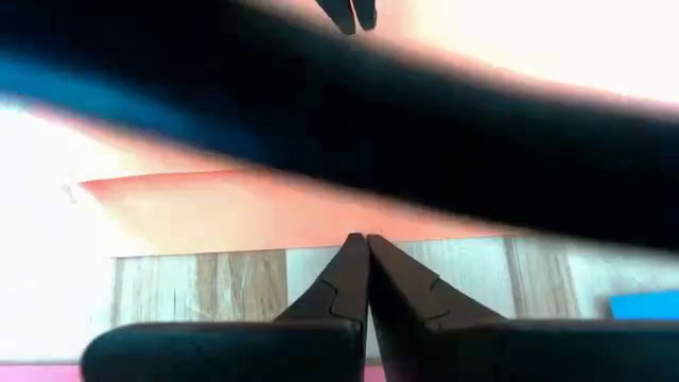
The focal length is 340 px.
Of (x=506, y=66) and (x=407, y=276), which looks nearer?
(x=407, y=276)

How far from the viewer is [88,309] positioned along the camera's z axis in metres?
0.106

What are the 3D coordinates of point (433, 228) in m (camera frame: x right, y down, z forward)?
(0.029, 0.011, 0.107)

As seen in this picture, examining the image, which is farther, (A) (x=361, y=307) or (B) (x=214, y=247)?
(B) (x=214, y=247)

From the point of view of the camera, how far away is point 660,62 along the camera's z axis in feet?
0.362

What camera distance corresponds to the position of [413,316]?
6.3cm

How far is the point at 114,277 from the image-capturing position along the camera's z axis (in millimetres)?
108

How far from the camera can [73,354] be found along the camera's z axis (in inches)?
4.05

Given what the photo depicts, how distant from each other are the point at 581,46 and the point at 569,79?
0.042 ft

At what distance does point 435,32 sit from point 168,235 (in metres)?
0.115

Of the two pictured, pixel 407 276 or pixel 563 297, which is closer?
pixel 407 276

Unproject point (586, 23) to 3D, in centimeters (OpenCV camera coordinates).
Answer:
(8.4, -5.7, 11.6)

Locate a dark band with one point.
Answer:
(424, 118)

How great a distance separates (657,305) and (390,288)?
0.078 m

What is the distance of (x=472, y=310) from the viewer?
6.0 centimetres

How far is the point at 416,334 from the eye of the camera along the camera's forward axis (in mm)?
62

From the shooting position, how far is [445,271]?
0.331 ft
